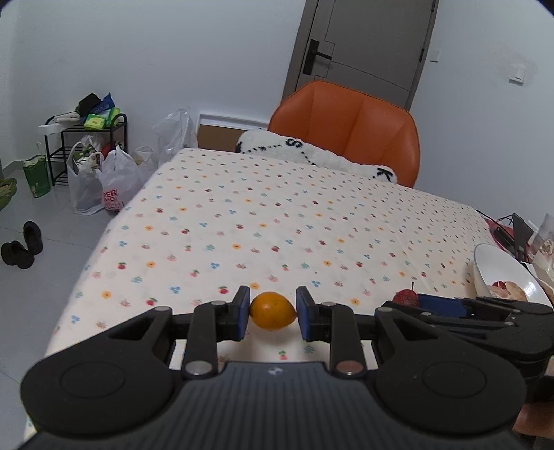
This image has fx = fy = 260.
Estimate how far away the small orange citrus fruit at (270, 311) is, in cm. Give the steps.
Real size ≈ 2.3 cm
Opposite edges: (255, 324), (287, 299)
Size in the image = √((287 - 255)² + (324 - 299)²) = 41 px
Distance = focal length × real size / size in the image = 260 × 2.3 / 41 = 14.6 cm
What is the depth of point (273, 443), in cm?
3.6
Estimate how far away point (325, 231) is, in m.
0.294
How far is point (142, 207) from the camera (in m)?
0.255
